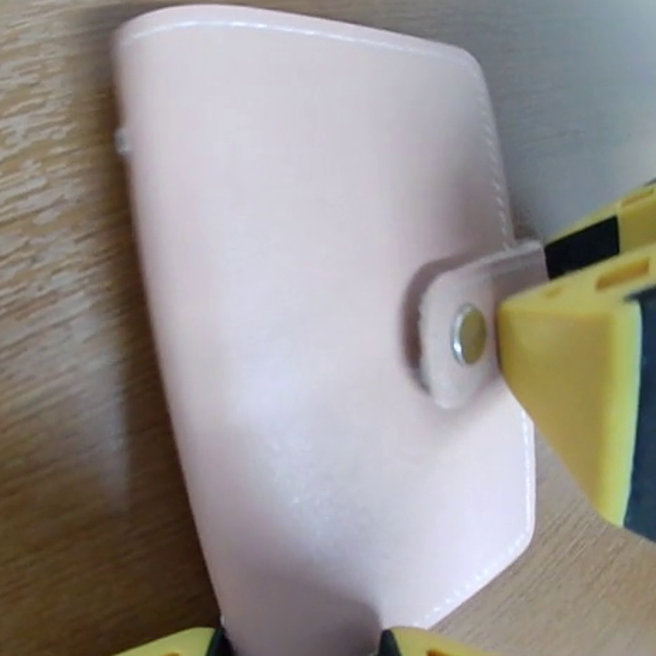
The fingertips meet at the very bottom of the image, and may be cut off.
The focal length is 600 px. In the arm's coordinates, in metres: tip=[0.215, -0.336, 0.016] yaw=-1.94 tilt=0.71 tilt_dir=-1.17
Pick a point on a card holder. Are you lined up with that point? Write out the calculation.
Card holder: pixel (325, 329)
Spot straight below the gripper: (325, 640)
Gap right in the image ≈ -0.003 m
Gap up in the image ≈ 0.051 m
Image right, in the arm's axes = (cos(yaw), sin(yaw)) = (cos(-1.94), sin(-1.94)) = (-0.361, -0.933)
Image up, in the arm's axes = (-sin(yaw), cos(yaw)) = (0.933, -0.361)
Move = gap right · image right + gap up · image up = -0.003 · (-0.361, -0.933) + 0.051 · (0.933, -0.361) = (0.049, -0.016) m
New position = tip + move = (0.215, -0.336) + (0.049, -0.016) = (0.264, -0.352) m
Length of the move = √(0.049² + (-0.016)²) = 0.052 m
Lined up (within 0.02 m)? 0.052 ≥ 0.02, so no
